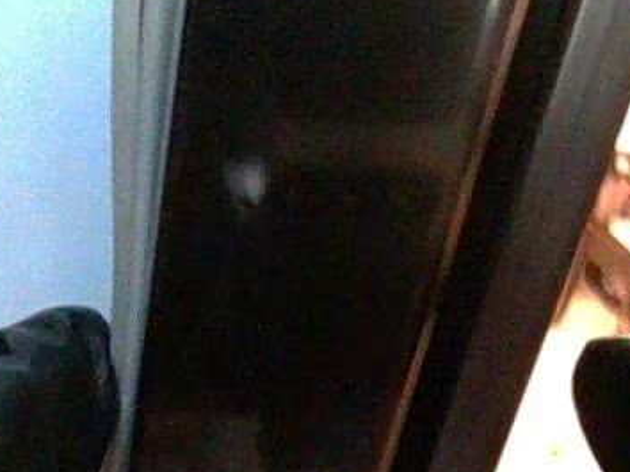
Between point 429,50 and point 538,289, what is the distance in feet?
0.10

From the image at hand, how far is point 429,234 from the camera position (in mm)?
82

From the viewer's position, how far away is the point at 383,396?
3.49 inches

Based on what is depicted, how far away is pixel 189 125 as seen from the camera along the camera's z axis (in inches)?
3.10

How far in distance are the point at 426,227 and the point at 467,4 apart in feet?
0.08

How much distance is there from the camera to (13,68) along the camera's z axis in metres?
0.09

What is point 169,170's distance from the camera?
0.263ft

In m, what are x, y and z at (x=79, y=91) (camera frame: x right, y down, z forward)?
(-0.031, -0.019, 0.095)

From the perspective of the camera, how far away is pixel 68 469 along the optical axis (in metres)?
0.08

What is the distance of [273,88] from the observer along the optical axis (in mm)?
77

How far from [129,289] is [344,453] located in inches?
1.35

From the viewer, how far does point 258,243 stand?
8.1cm

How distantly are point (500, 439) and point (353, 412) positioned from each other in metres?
0.02

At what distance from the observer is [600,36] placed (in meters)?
0.08

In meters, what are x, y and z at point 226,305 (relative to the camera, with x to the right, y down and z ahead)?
(-0.010, 0.008, 0.084)

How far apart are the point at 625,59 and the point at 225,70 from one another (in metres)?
0.04

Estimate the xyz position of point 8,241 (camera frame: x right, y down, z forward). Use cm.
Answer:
(-4.4, 0.1, 10.2)
